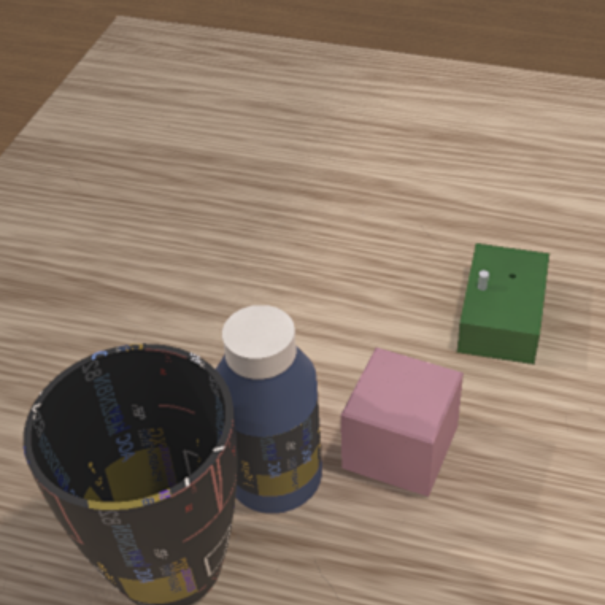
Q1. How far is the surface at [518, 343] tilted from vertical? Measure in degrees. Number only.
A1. 0

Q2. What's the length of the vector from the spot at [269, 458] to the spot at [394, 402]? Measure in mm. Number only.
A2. 64

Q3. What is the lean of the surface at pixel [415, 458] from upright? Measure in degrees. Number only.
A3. 0

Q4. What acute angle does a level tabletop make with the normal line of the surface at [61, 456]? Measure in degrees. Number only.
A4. 5

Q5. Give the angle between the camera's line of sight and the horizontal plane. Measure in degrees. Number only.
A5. 46

